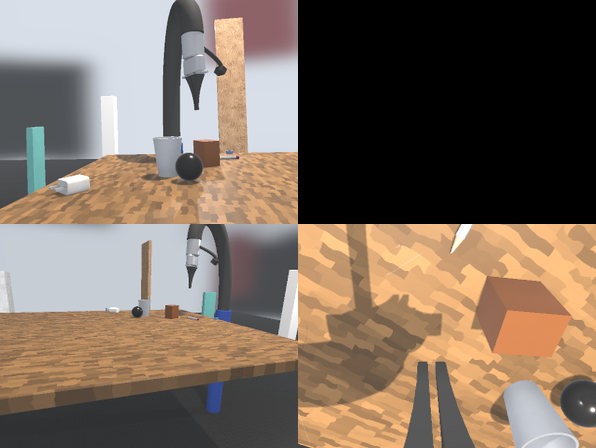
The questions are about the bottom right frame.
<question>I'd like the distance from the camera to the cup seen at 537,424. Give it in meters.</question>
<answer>0.329 m</answer>
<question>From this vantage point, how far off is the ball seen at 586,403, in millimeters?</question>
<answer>360 mm</answer>
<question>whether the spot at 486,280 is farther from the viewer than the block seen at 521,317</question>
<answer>yes</answer>
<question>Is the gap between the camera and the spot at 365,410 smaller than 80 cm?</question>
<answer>yes</answer>
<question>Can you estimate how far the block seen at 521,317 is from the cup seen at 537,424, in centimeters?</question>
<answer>13.9 cm</answer>
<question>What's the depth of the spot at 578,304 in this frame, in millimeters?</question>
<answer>331 mm</answer>
